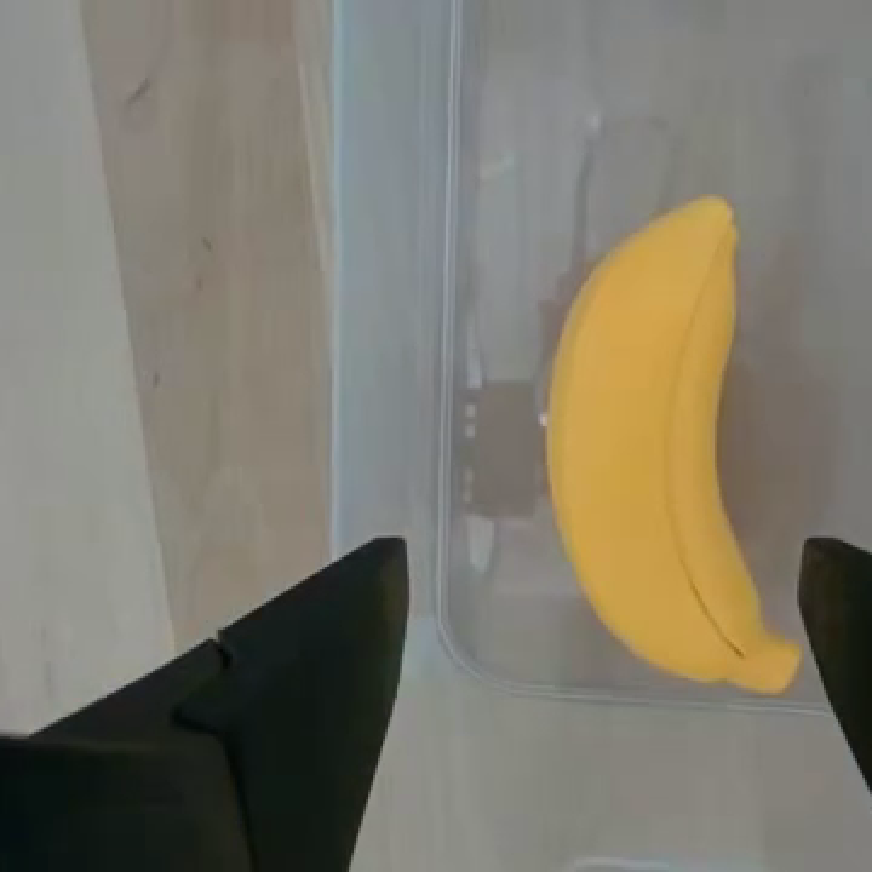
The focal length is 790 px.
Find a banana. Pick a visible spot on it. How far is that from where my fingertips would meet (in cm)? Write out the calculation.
Where the fingertips would meet: at (612, 580), depth ≈ 11.0 cm
Banana: at (655, 553), depth ≈ 13.8 cm
Forward = object depth - fingertip depth = 13.8 - 11.0 = 2.8 cm
Right of the fingertips ≈ 1.0 cm
Down from the fingertips ≈ 0.0 cm
Distance = √(forward² + right² + down²) = √(2.8² + 1.0² + 0.0²) = 3.0 cm
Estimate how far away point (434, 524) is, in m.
0.178
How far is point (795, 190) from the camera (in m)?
0.161
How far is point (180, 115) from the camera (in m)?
0.169
